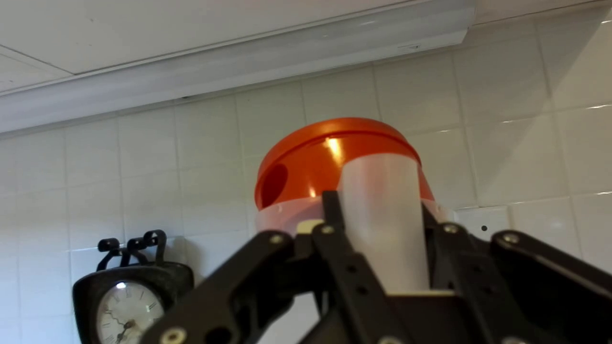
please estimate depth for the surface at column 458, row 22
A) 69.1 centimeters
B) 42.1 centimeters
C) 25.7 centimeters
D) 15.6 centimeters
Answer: B) 42.1 centimeters
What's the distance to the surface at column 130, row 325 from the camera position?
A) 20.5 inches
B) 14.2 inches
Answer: A) 20.5 inches
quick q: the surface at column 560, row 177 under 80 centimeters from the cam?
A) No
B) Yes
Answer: B) Yes
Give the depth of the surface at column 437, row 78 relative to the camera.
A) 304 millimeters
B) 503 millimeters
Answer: B) 503 millimeters
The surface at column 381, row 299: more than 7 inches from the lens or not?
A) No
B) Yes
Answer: A) No
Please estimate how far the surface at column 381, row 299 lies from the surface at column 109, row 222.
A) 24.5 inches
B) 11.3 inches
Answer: A) 24.5 inches
